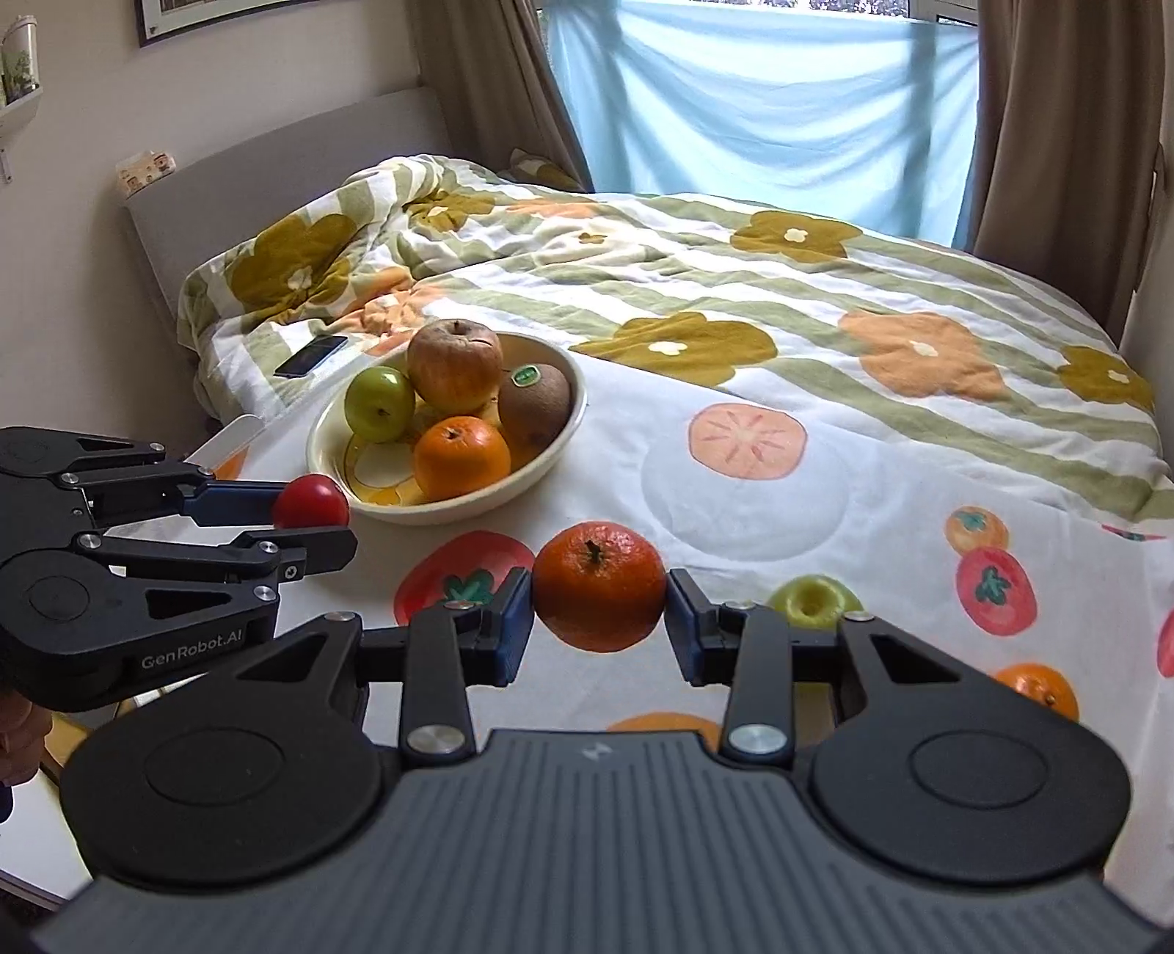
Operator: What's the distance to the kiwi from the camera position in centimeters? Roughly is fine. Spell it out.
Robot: thirty-five centimetres
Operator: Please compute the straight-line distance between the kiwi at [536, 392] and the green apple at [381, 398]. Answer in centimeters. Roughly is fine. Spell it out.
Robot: eleven centimetres
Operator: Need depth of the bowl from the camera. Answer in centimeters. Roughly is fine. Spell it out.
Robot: thirty-seven centimetres
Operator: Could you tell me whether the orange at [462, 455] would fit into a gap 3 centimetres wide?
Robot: no
